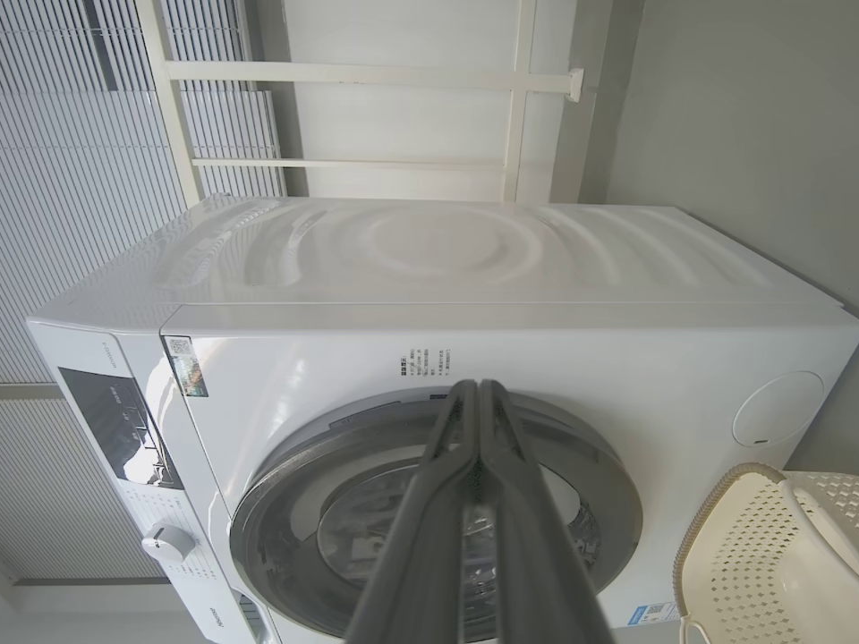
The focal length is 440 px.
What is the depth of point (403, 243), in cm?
58.1
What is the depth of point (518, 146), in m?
1.211
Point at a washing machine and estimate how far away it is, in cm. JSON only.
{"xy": [262, 347], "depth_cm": 39.3}
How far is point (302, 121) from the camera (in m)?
1.215
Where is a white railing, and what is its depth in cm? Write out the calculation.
Position in the image: (516, 81)
Endpoints: (159, 103), (525, 103)
Span in the image = 525 - 159 = 366 px
Actual span ≈ 89.7 cm
Depth = focal length · actual span / span in the image = 440 · 89.7 / 366 = 107.8 cm
